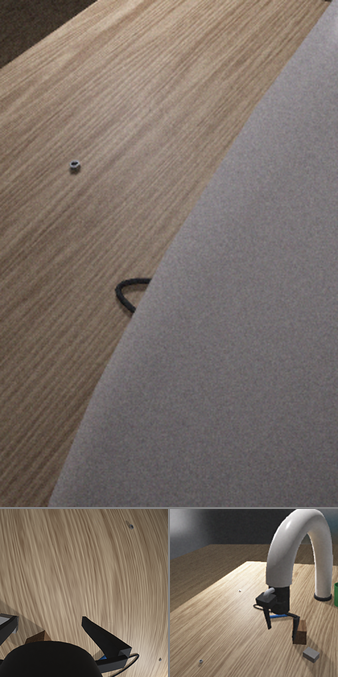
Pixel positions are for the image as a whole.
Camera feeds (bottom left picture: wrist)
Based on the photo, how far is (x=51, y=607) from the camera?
9.31 inches

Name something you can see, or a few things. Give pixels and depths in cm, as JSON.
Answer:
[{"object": "nut", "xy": [131, 527], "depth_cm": 26.7}]

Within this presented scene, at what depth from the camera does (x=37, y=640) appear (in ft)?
0.658

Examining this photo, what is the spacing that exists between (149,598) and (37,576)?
318 millimetres

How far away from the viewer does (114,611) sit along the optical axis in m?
0.283

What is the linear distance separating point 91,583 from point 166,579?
0.971 ft

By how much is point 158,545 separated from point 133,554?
0.140m

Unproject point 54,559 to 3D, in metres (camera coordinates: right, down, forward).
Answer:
(-0.060, -0.070, 0.226)

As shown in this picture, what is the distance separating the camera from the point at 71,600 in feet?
0.811

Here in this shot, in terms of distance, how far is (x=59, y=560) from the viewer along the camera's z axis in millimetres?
229

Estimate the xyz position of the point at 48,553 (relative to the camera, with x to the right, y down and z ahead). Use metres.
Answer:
(-0.071, -0.084, 0.221)

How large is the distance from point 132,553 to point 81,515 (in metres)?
0.159

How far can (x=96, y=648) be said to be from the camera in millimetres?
284

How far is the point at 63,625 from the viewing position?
9.79 inches

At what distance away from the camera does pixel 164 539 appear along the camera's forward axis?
12.75 inches
